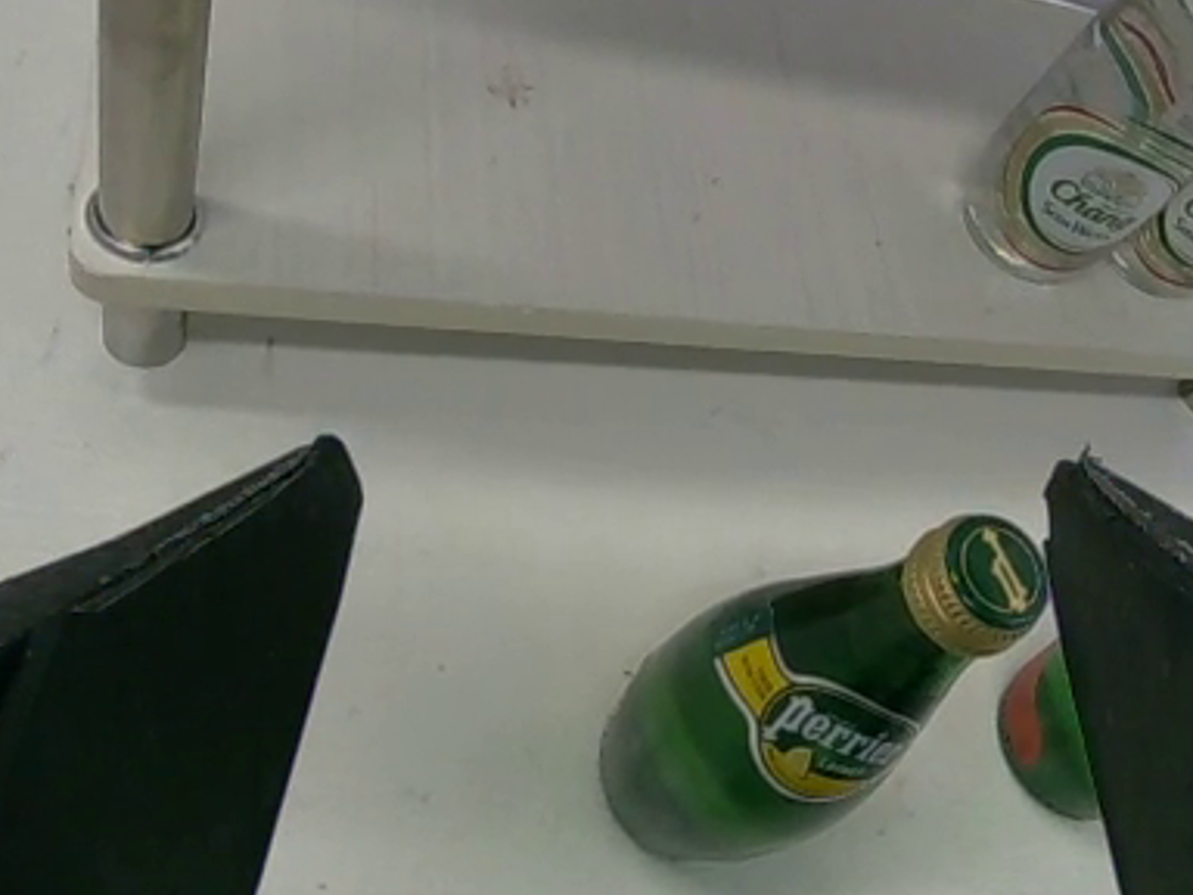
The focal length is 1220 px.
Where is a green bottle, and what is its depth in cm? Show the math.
Position in the image: (759, 725)
Opposite edges: (778, 586), (875, 781)
Size in the image = sqrt((875 - 778)**2 + (781 - 586)**2) = 218 px
Real size ~ 5.2 cm
Depth = focal length * real size / size in the image = 1220 * 5.2 / 218 = 29.1 cm
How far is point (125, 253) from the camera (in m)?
0.337
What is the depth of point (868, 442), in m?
0.493
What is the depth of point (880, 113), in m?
0.497
